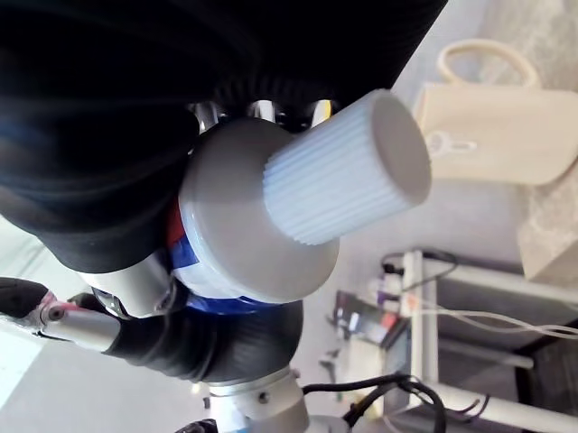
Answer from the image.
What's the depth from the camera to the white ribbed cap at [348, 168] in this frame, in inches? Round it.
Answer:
3 in
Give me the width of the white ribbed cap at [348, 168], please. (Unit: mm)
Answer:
30 mm
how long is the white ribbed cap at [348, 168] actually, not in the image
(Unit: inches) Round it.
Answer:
2 in
